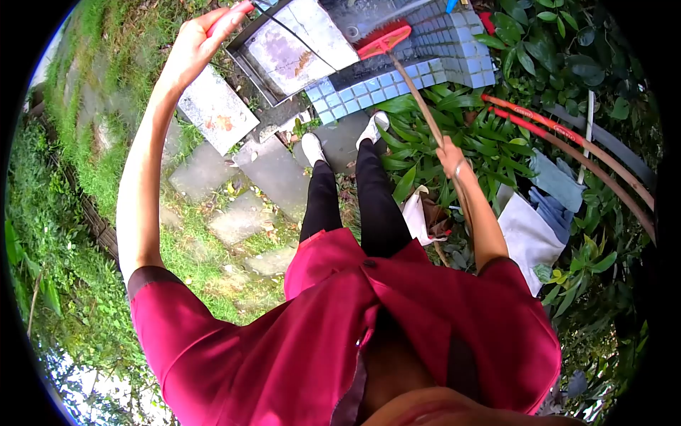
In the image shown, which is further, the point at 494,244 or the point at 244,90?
the point at 244,90

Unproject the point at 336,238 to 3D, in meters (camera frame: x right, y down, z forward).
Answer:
(-0.009, 0.062, 0.531)

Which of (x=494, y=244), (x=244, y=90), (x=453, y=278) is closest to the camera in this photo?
(x=453, y=278)

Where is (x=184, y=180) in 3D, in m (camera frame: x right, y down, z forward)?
(-1.110, -0.234, 1.246)

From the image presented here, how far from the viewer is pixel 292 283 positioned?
491mm

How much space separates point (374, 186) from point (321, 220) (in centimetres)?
20.7

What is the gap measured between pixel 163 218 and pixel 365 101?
193.8 centimetres

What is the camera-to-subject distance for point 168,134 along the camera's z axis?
3.441ft

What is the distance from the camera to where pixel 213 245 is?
1.613 meters

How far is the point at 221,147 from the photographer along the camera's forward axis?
1.108m

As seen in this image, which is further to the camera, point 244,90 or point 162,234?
point 162,234

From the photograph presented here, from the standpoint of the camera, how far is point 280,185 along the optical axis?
1.255 meters

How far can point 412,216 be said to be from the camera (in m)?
0.954

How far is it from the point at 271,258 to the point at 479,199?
1.651 metres

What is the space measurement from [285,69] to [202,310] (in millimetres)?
745

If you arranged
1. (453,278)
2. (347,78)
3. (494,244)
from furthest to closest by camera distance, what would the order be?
(347,78)
(494,244)
(453,278)

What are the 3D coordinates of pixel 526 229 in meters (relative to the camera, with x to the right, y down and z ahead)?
(0.604, 0.055, 0.515)

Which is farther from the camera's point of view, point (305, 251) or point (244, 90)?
point (244, 90)

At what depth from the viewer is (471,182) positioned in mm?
379

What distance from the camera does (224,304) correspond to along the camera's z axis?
2223 mm

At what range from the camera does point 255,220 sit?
1440mm

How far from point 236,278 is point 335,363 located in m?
2.193

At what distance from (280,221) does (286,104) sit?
2.557 ft
